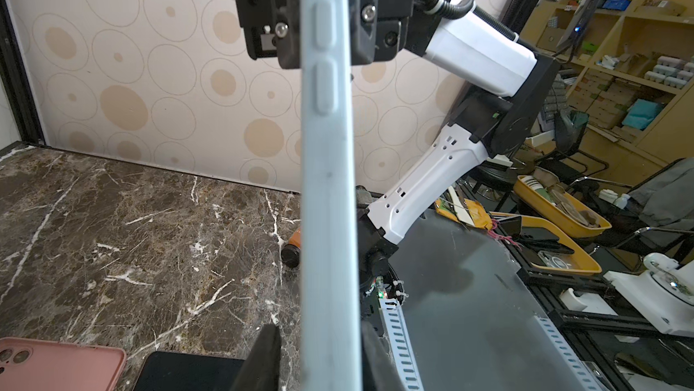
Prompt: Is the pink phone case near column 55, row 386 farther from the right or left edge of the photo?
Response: Right.

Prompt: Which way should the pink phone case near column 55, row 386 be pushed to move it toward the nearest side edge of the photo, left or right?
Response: Left.

